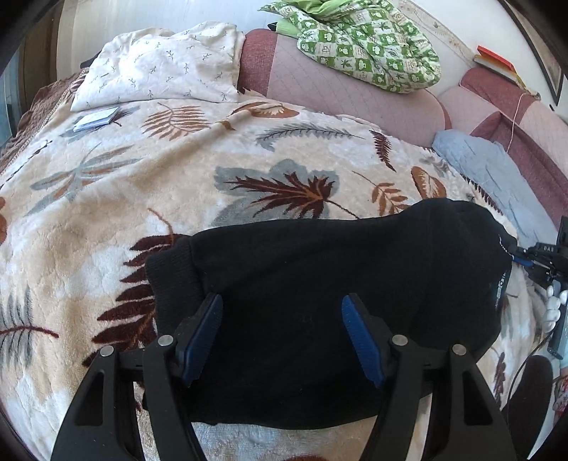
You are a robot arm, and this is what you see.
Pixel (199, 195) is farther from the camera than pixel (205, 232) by 5cm.
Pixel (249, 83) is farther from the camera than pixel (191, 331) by 36cm.
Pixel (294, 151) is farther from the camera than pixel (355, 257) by 14cm.
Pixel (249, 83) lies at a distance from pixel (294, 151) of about 32cm.
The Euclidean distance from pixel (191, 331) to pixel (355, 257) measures 12cm.
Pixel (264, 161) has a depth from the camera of 26cm.
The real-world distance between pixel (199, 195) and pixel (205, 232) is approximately 7cm.
